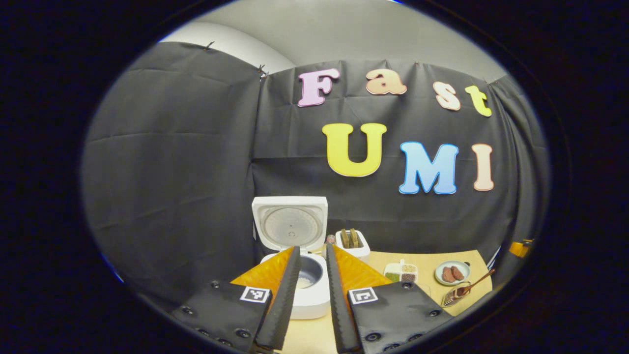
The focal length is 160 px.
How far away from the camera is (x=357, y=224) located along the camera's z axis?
90.2cm

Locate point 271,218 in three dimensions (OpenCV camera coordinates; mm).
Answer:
(-154, 157, 534)

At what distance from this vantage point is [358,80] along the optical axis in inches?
32.55

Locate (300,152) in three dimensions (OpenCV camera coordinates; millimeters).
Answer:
(-98, -200, 1010)

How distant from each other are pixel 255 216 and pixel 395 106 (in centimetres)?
98.3

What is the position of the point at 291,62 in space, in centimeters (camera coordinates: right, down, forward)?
(-50.0, -279.1, 239.1)

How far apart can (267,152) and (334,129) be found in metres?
0.516

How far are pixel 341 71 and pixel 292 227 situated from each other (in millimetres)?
1169

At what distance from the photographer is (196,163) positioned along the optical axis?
27.54 inches

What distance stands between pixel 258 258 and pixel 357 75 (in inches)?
68.40

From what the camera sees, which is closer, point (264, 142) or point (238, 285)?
point (238, 285)

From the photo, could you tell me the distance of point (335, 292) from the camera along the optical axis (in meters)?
0.066

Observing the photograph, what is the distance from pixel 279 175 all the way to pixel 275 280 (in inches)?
40.00

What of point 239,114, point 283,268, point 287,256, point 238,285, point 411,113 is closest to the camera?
point 238,285

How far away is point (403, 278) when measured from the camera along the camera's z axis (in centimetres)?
48.5

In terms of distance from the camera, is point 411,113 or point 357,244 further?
point 411,113

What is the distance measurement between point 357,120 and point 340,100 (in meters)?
0.199

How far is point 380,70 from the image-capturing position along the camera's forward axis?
75.6cm

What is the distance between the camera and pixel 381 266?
0.630 m

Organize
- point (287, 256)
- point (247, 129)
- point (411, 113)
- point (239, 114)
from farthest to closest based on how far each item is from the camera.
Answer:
point (247, 129) > point (239, 114) > point (411, 113) > point (287, 256)

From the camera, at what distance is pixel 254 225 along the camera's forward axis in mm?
1106

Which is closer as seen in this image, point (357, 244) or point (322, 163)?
point (357, 244)

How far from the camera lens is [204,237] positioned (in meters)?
0.699
